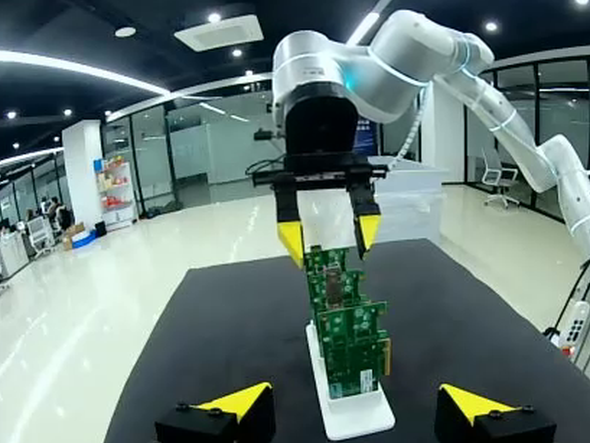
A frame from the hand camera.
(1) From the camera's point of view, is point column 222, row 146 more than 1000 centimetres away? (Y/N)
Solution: N
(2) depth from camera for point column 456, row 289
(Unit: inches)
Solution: 21.1 inches
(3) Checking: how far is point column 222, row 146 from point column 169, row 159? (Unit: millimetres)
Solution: 1130 millimetres
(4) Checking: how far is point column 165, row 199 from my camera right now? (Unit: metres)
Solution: 5.840 metres
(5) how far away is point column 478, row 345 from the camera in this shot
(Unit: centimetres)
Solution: 36.6 centimetres
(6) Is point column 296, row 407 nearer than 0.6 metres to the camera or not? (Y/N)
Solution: Y
